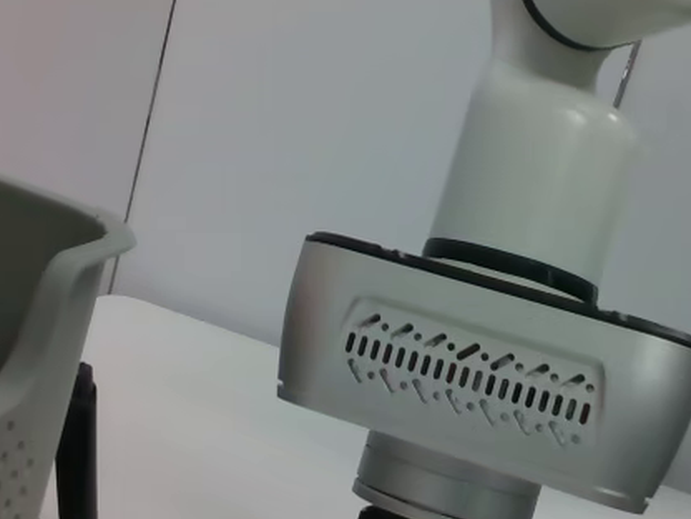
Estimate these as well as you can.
farther from camera: pixel column 515, row 92 or pixel column 256, row 493? Answer: Pixel column 256, row 493.
Tell me how far into the scene pixel column 45, row 413 sits, measured from the camera. Answer: 32.6 cm.
How much is the distance from pixel column 404, row 67 to pixel column 515, row 92? Answer: 52.4 cm.
Which is at less depth: pixel column 404, row 67 or pixel column 268, row 474? Answer: Pixel column 268, row 474.
how far away is pixel column 308, row 459 from the camera in this shot Answer: 66.5 cm.
Pixel column 175, row 489 closer than 100 cm to the lens? Return a boolean. Answer: True
